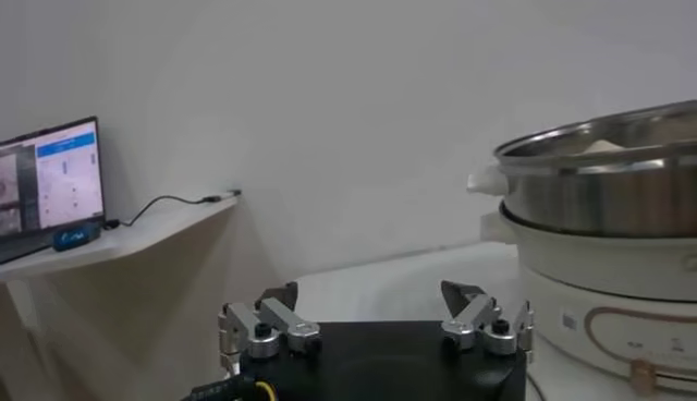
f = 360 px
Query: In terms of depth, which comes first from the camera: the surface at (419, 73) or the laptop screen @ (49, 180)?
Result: surface at (419, 73)
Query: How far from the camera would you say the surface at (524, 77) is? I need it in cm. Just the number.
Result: 66.8
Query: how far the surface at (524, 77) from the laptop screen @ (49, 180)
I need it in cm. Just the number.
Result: 104.1
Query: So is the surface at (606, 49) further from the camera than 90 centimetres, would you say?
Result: No.
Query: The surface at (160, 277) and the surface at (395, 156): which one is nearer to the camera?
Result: surface at (395, 156)
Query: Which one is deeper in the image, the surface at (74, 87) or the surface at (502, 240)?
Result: surface at (74, 87)
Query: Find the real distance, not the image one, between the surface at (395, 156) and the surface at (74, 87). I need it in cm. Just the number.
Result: 74.3
